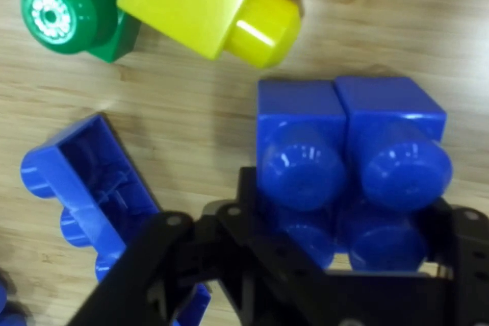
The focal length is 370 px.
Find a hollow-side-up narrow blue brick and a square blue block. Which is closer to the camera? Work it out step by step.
Hollow-side-up narrow blue brick: at (105, 182), depth: about 17.6 cm
Square blue block: at (302, 163), depth: about 12.3 cm
Compare the depths: 12.3 < 17.6
Answer: square blue block
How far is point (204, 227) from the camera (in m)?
0.12
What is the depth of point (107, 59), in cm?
15.0
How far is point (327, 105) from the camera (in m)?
0.14
